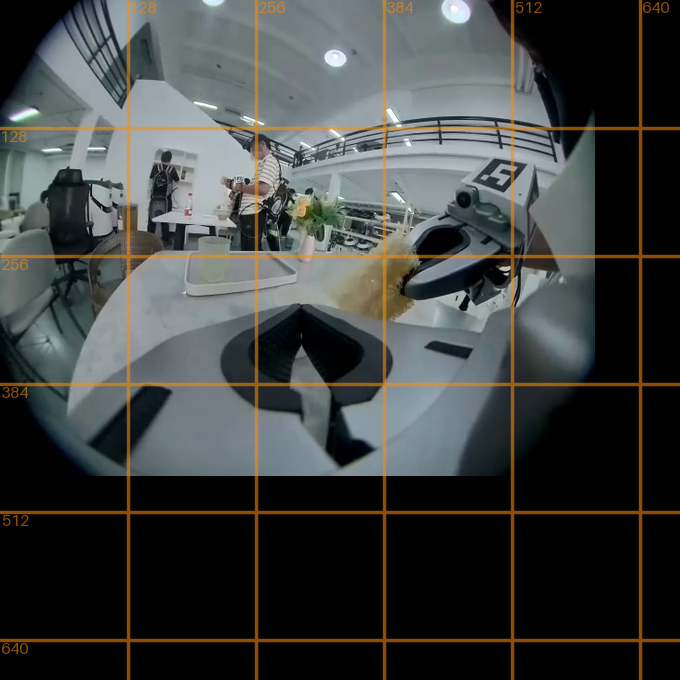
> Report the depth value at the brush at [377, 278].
around 10.8 cm
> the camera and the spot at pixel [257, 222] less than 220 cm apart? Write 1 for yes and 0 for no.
1
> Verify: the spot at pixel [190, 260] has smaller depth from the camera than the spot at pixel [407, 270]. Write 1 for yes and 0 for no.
0
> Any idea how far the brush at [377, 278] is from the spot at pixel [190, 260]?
around 47.2 cm
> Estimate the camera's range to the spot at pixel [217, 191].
around 275.6 cm
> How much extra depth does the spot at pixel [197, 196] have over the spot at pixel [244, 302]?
around 222.8 cm
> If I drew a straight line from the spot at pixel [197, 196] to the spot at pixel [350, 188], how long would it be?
around 419.5 cm
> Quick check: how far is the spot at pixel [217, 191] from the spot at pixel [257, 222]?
around 220.2 cm
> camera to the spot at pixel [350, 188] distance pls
around 421.8 cm
